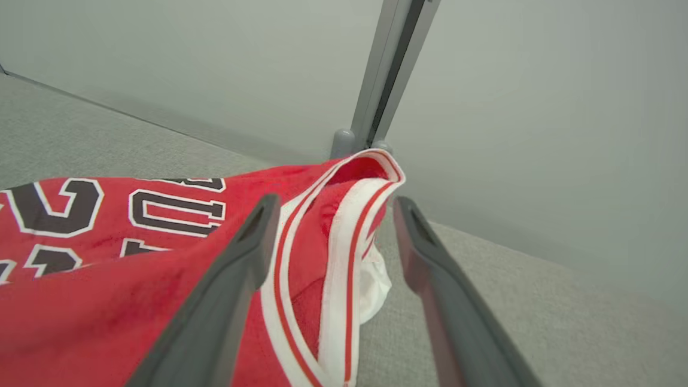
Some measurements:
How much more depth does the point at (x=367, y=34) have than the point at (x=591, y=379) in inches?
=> 7.9 in.
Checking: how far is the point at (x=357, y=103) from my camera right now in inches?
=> 18.9 in.
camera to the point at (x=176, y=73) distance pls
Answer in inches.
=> 21.1 in.
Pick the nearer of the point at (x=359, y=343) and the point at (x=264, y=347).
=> The point at (x=264, y=347).
